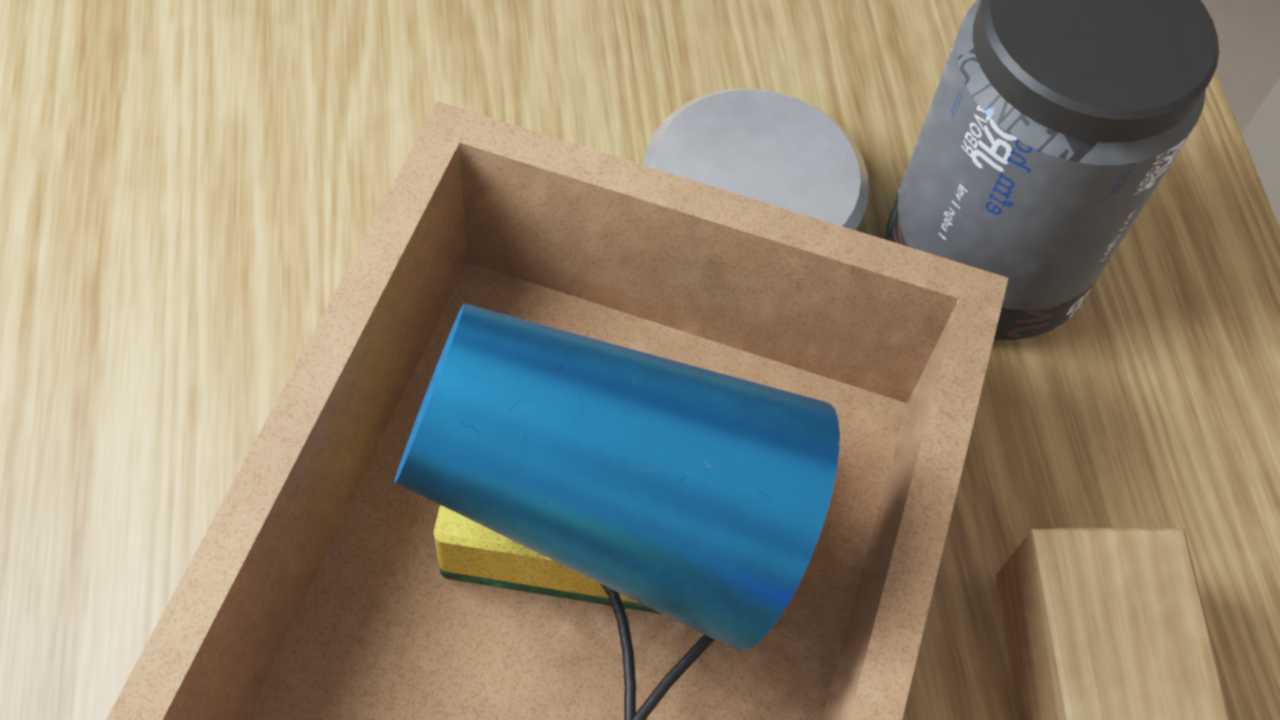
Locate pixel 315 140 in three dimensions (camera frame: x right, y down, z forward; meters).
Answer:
(-0.129, -0.087, 0.564)

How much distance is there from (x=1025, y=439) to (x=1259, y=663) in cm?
10.8

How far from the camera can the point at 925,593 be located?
40.6 cm

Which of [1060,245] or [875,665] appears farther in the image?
[1060,245]

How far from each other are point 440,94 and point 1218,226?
32.0 cm

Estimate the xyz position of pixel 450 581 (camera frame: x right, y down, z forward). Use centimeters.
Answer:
(-6.3, 7.4, 47.3)

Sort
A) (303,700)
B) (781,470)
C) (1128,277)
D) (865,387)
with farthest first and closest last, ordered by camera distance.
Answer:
(1128,277) → (865,387) → (303,700) → (781,470)

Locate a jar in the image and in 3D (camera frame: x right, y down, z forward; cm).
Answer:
(1052, 142), at (12.8, -6.7, 44.0)

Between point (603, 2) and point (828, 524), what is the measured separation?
25.6 cm

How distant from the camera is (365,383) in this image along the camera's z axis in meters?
0.457

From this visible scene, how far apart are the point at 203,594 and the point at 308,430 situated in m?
0.056

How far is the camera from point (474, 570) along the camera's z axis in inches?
18.20

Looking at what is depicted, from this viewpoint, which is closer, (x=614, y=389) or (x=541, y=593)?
(x=614, y=389)

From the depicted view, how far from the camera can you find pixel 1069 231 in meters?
0.471

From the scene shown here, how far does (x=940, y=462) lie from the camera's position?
1.401ft

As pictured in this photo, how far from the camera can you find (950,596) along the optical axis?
486mm

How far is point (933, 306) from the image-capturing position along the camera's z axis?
0.465m

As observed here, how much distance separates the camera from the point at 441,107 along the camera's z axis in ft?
1.580
